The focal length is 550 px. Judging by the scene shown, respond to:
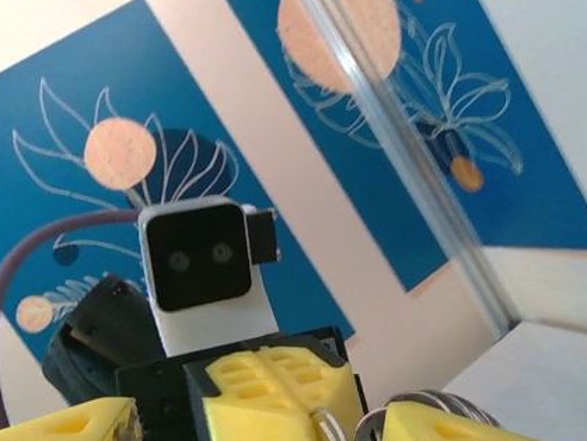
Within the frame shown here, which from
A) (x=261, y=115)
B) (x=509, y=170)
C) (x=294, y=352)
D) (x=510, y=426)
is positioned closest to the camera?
(x=294, y=352)

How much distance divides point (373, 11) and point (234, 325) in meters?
0.693

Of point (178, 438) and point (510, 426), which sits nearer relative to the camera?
point (178, 438)

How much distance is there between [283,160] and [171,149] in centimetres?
17.4

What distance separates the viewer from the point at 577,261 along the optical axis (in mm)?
755

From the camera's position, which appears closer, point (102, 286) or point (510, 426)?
point (102, 286)

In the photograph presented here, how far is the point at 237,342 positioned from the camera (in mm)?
222

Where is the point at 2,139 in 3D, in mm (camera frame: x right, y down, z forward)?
(-403, -113, 732)

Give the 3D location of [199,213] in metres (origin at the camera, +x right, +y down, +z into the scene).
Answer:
(-0.038, -0.003, 0.219)

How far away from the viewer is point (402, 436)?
0.271 ft

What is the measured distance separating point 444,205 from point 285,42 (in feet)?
1.207

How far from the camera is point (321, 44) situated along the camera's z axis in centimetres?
88.9

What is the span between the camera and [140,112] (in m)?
0.795

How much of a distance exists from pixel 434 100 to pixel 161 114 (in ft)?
1.307

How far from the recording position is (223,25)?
0.839 m

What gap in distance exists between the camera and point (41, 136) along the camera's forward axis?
74.9 centimetres

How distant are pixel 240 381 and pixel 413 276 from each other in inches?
30.59

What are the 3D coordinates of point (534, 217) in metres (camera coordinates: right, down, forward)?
(0.330, -0.004, 0.780)

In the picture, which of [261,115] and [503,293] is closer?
[261,115]

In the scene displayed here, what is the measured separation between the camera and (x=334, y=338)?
254 millimetres

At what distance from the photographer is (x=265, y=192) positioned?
85.2 cm

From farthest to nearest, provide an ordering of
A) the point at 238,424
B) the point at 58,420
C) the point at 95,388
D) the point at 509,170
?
the point at 509,170, the point at 95,388, the point at 238,424, the point at 58,420

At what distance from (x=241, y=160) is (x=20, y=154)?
317mm
